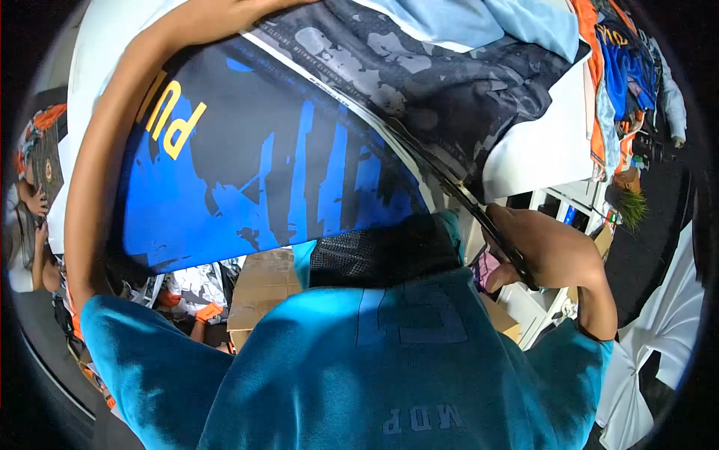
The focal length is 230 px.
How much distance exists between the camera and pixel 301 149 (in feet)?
0.491

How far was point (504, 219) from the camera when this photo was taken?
6.89 inches

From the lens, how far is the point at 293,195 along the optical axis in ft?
0.553

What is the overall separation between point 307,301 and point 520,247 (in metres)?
0.232

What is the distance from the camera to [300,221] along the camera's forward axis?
0.183m

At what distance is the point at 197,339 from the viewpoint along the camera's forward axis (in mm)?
817

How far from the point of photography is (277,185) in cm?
16.0

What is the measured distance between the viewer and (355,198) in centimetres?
18.3

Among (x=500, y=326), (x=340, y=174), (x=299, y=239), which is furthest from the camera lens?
(x=500, y=326)

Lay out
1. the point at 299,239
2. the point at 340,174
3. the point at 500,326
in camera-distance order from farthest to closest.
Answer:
the point at 500,326 > the point at 299,239 > the point at 340,174

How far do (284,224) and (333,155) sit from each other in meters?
0.069

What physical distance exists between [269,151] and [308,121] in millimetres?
34

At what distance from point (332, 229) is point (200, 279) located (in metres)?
1.149

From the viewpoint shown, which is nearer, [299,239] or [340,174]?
[340,174]

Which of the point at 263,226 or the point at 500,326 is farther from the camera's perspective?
the point at 500,326

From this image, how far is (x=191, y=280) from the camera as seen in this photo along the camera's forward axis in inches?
38.08

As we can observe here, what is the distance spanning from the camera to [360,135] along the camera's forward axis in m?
0.155

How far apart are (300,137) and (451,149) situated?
0.106 meters

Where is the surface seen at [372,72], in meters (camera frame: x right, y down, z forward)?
(0.009, -0.113, 0.138)

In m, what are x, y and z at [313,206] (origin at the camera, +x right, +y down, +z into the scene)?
(-0.036, -0.018, 0.178)

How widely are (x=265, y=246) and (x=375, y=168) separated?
0.114 meters

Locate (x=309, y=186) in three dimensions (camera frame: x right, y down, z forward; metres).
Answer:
(-0.038, -0.032, 0.168)

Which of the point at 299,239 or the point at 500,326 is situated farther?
the point at 500,326
